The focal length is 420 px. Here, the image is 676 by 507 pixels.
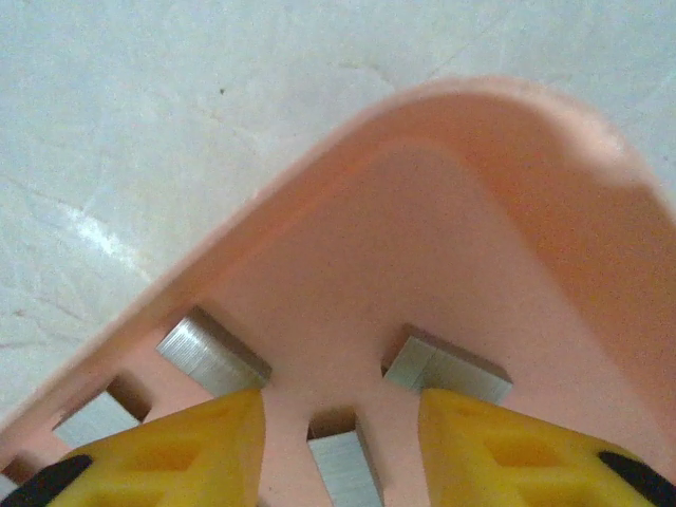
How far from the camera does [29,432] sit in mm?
111

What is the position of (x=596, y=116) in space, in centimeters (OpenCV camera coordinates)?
(5.1, -2.7, 8.0)

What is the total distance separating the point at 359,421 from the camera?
0.103 metres

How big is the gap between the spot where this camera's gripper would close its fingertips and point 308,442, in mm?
15

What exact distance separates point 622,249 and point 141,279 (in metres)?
0.105

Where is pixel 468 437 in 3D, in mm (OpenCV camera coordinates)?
(22, 30, 68)

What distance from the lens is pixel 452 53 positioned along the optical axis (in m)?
0.077

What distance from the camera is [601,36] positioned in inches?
2.97

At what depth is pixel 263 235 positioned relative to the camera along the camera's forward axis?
89 mm

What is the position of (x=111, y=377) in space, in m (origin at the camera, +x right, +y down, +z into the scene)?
(-0.055, 0.030, 0.102)

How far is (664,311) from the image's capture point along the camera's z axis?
0.090 metres

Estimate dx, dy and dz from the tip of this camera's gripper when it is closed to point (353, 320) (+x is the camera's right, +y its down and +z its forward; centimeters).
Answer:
(0.3, -2.0, 0.2)

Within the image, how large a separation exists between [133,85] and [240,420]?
0.223 feet

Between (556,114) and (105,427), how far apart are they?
0.123 meters

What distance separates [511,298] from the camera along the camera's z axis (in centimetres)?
9.1

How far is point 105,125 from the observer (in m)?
0.084

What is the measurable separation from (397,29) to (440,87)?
0.044 feet

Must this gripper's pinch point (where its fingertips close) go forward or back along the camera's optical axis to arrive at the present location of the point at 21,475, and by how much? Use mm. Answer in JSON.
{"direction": "forward", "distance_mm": 19}

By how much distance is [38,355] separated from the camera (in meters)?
0.103

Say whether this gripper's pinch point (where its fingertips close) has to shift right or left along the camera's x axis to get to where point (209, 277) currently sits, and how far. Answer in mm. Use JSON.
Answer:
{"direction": "left", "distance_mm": 29}

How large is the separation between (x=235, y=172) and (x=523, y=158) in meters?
0.058

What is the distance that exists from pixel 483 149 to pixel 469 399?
0.163 feet
